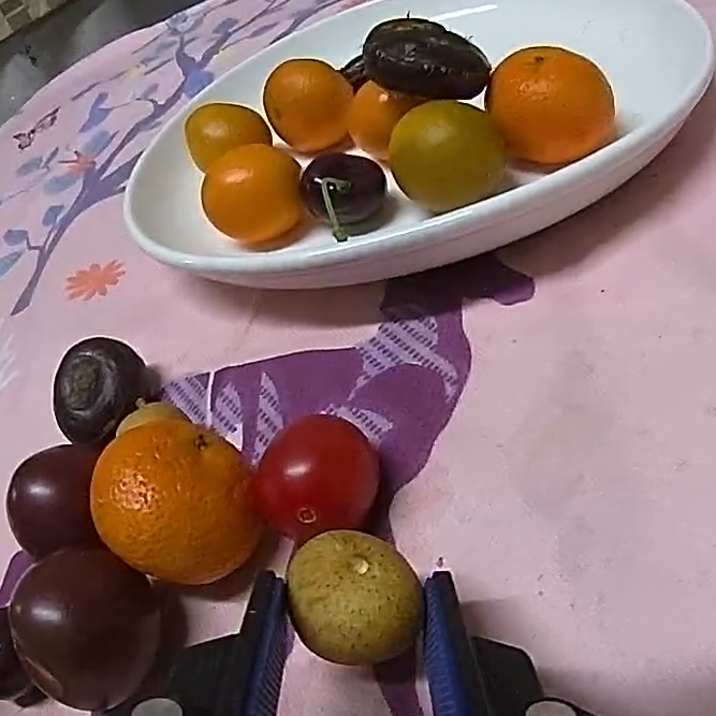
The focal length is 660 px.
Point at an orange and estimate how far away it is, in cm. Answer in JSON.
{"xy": [169, 491], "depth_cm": 14.5}
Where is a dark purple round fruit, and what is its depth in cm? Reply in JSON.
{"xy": [85, 616], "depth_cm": 13.6}
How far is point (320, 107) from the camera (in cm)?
25.4
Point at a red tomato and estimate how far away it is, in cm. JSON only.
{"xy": [318, 476], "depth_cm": 14.5}
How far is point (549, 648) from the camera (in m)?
0.124
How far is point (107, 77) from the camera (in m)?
0.562
